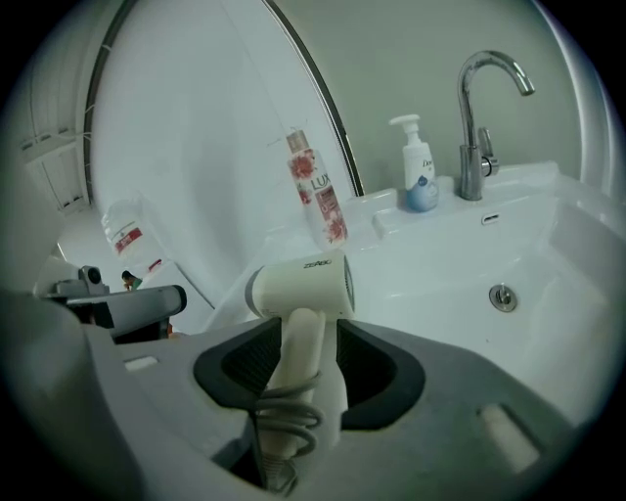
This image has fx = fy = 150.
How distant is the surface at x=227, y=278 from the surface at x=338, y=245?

66.1 centimeters

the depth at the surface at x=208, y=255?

62.9 centimeters

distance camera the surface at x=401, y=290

20.4 centimeters

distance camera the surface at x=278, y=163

32.1 centimeters

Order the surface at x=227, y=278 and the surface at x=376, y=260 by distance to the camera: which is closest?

The surface at x=376, y=260

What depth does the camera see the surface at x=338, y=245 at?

27.7 centimeters

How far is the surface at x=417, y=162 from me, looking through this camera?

18.9 centimeters

